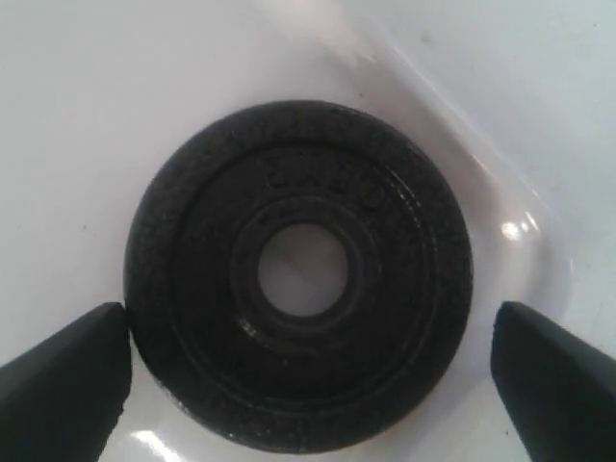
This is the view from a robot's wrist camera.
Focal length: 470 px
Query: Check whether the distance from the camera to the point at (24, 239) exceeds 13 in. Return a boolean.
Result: false
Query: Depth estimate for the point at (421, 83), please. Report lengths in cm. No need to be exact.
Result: 15 cm
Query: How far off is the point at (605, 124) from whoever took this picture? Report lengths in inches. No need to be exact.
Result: 6 in
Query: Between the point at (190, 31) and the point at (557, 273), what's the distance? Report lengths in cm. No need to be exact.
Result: 14 cm
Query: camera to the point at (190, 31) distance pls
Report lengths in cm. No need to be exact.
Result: 15 cm
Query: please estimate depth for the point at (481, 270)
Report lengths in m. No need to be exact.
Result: 0.15 m
